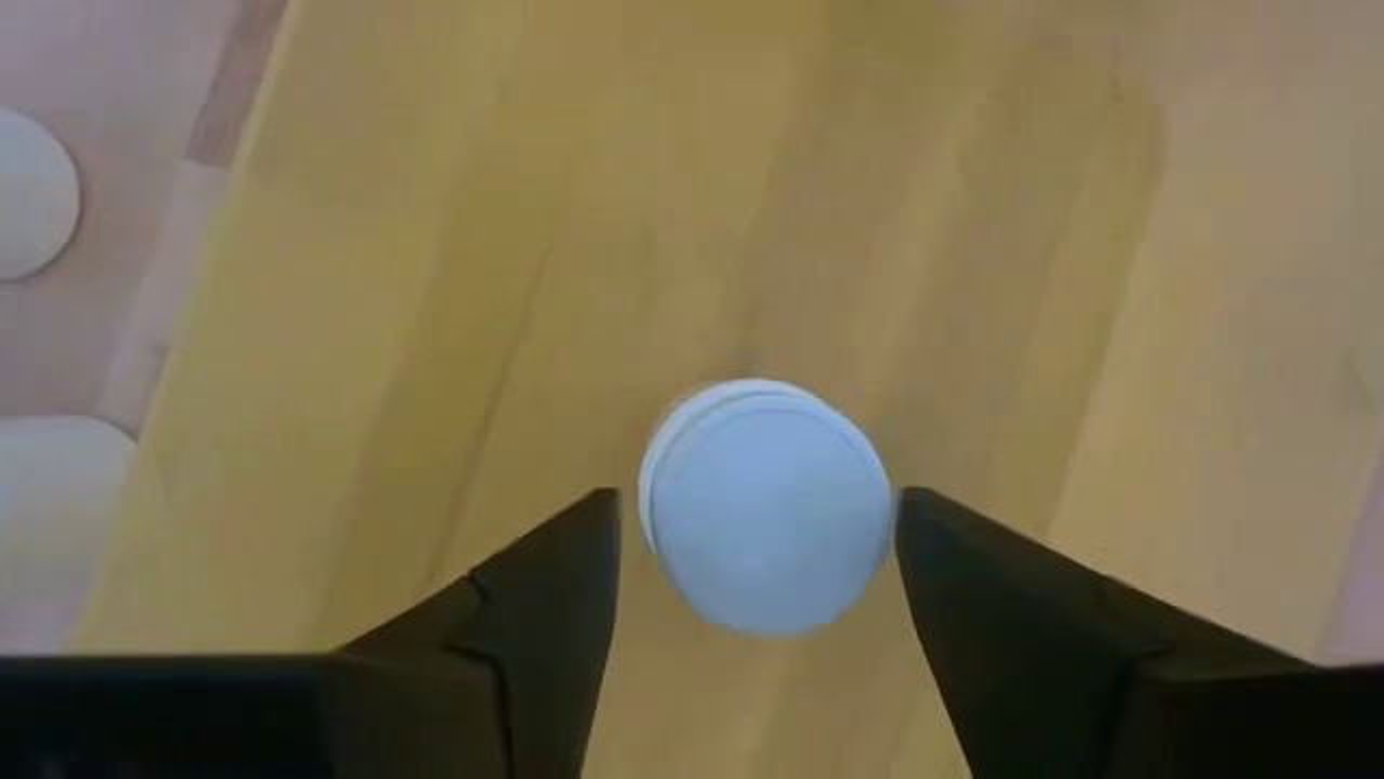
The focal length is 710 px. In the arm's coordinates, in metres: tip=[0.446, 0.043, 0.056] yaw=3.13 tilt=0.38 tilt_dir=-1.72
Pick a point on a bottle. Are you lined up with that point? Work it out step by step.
Bottle: pixel (768, 505)
Where the gripper would land: (764, 515)
Gap right in the image ≈ 0.000 m
Gap up in the image ≈ 0.002 m
Image right, in the arm's axes = (cos(yaw), sin(yaw)) = (cos(3.13), sin(3.13)) = (-1.000, 0.012)
Image up, in the arm's axes = (-sin(yaw), cos(yaw)) = (-0.012, -1.000)
Move = gap right × image right + gap up × image up = 0.000 × (-1.000, 0.012) + 0.002 × (-0.012, -1.000) = (0.000, -0.002) m
Target = tip + move = (0.446, 0.043) + (0.000, -0.002) = (0.446, 0.041) m
Distance to move = √(0.000² + (-0.002)²) = 0.002 m
Lined up (within 0.02 m)? 0.002 < 0.02, so yes
